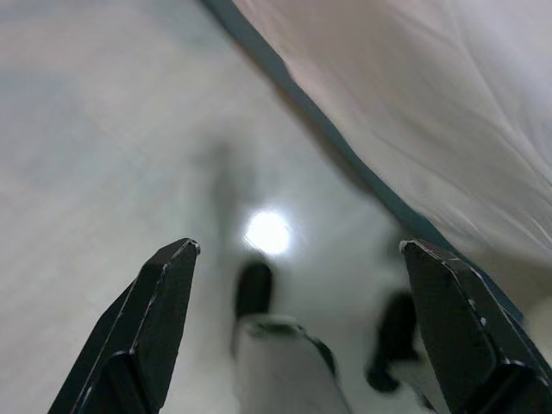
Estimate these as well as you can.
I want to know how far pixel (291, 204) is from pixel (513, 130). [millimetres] 488 mm
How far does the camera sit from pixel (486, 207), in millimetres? 371 mm
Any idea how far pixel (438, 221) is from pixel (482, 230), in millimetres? 65 mm
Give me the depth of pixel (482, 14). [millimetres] 266 mm
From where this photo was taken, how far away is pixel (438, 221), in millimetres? 464 mm
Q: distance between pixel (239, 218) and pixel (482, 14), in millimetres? 557 mm
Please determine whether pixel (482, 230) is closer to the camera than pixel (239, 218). yep
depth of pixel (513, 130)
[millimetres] 291 mm
